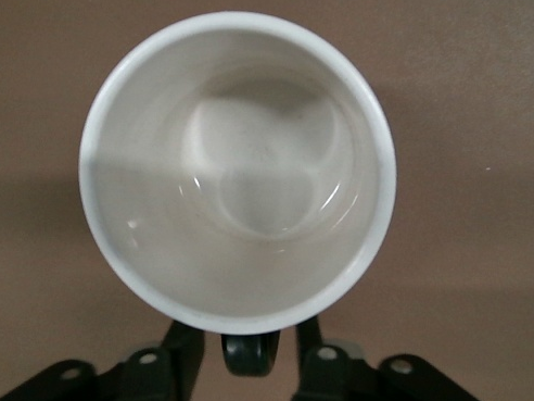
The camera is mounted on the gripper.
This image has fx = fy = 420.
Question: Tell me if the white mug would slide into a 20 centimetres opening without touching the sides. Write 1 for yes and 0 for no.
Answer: 1

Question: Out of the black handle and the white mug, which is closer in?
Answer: The black handle.

